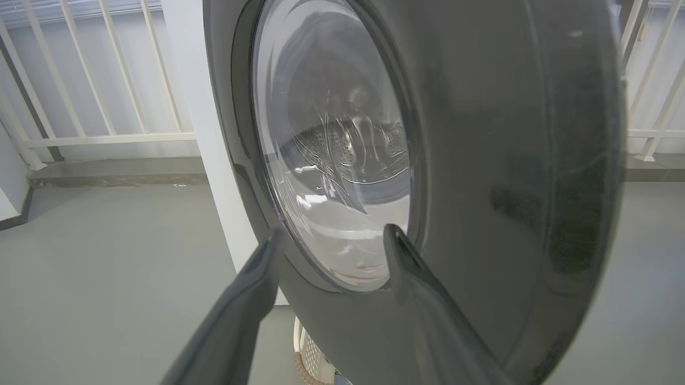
Prompt: What is the depth value of the point at 289,334? Round it. Answer in a sentence.
Response: The point at 289,334 appears at a camera distance of 0.58 metres.

Prompt: Which lies at a shorter distance from the camera: the point at 145,161 or the point at 199,297? Answer in a sentence.
Response: Looking at the point at 145,161 and the point at 199,297, the camera sits closer to the point at 199,297.

Prompt: the depth at the point at 115,200? Round it. Answer in a sentence.
Response: The camera sees the point at 115,200 at a depth of 1.16 metres.

Prompt: Does the point at 76,366 or the point at 86,243 sit farther from the camera? Answer in a sentence.
Response: Between the point at 76,366 and the point at 86,243, the one lying at greater depth is the point at 86,243.

Prompt: Please compute the straight-line distance between the point at 145,161 and the point at 199,297. Round it. Answer in a sentence.
Response: The 3D distance between the point at 145,161 and the point at 199,297 comes to 1.04 metres.

Prompt: the depth at the point at 199,308? Round it. Answer in a sentence.
Response: The estimated depth of the point at 199,308 from the camera is 0.65 metres.

